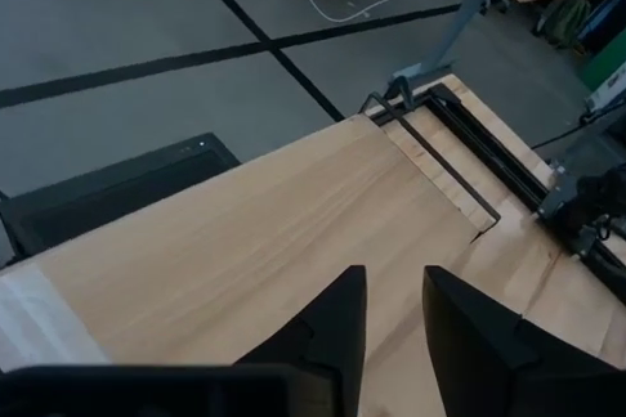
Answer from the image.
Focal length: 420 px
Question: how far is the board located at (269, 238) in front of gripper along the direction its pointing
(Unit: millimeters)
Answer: Approximately 229 mm.

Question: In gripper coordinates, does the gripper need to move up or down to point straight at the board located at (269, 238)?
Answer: Move the gripper down.

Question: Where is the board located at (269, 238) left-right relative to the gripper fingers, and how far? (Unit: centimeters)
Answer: My estimate is 8.9 cm left.

